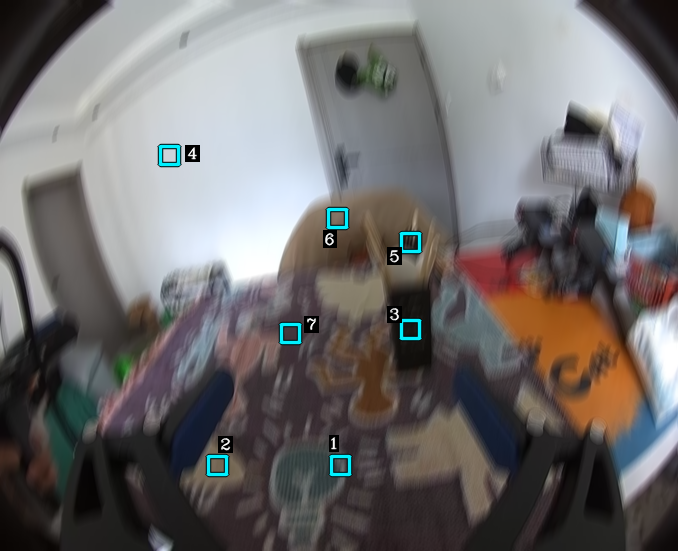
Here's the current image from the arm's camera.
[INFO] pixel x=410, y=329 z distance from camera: 28.5 cm
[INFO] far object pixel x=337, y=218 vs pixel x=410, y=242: pixel x=337, y=218
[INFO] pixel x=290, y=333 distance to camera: 45.9 cm
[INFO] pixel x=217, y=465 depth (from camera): 22.9 cm
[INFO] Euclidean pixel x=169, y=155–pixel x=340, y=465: 239.5 cm
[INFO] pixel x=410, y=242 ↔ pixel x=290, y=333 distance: 28.0 cm
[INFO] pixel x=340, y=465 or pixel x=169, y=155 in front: pixel x=340, y=465
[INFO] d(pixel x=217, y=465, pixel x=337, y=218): 78.4 cm
